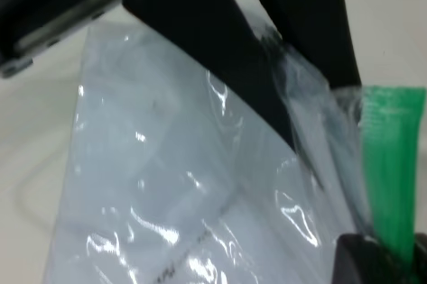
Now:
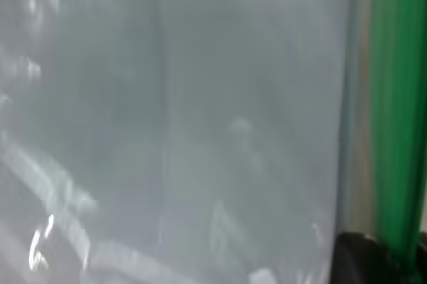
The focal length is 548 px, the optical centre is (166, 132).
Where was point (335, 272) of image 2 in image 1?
on the gripper
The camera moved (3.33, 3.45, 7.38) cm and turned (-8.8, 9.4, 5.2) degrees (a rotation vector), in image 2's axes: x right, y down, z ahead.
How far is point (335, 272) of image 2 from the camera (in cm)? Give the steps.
Same point in image 1: it moves with the camera, so can't triangulate
Depth ≈ 12.0 cm
